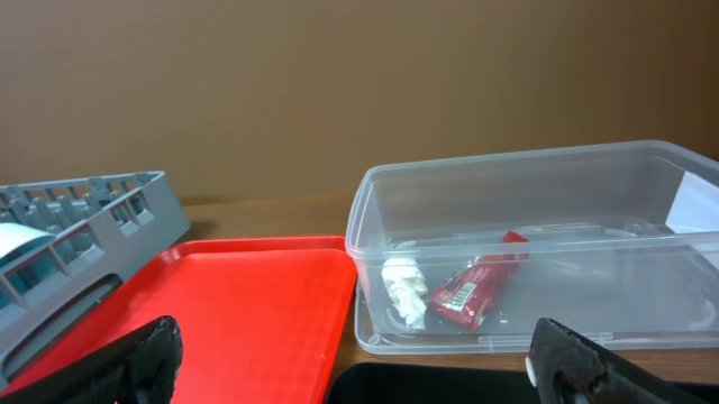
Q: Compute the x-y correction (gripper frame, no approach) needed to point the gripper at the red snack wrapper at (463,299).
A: 8.3 centimetres right, 11.8 centimetres down
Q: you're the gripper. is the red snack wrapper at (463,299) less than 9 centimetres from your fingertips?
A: No
